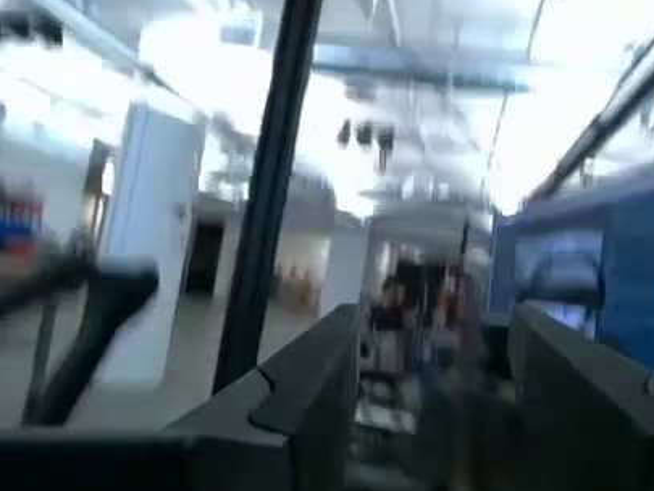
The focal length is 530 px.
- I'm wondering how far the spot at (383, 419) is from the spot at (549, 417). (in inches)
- 10.6 in
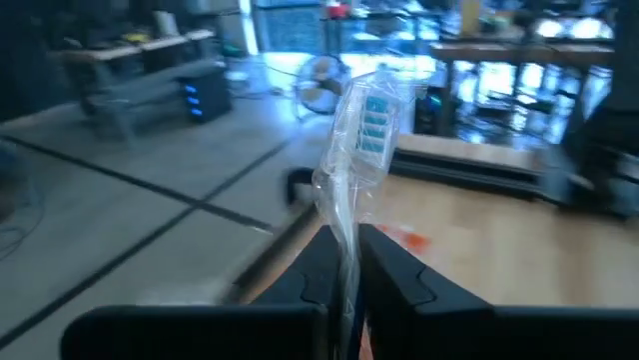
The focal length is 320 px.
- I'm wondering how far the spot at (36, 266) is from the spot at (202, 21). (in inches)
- 118.0 in
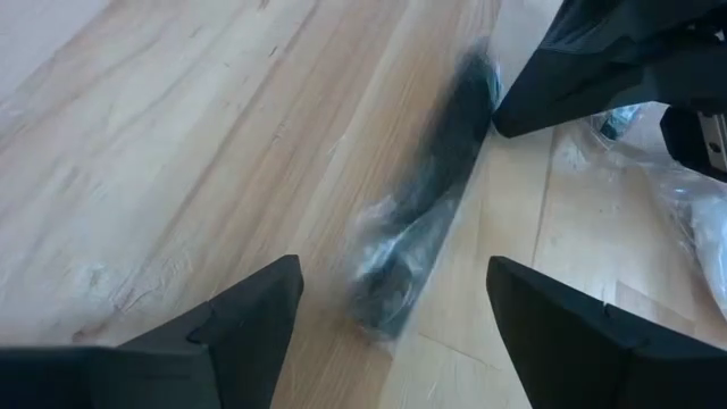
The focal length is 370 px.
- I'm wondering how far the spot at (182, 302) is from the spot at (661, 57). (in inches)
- 7.0 in
